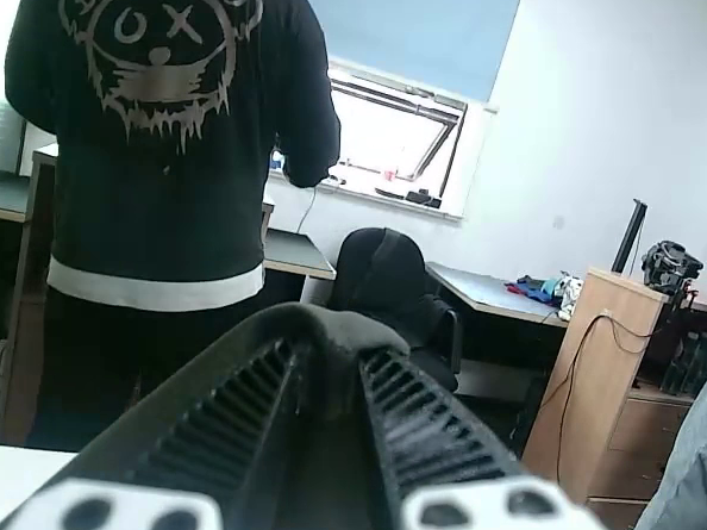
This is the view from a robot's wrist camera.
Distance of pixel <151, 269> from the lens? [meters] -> Estimated at 0.87 m.
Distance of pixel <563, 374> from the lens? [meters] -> Estimated at 1.90 m.
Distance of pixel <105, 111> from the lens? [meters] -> Estimated at 0.79 m.
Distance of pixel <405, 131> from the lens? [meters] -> Estimated at 2.42 m.
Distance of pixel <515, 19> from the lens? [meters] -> Estimated at 2.35 m.
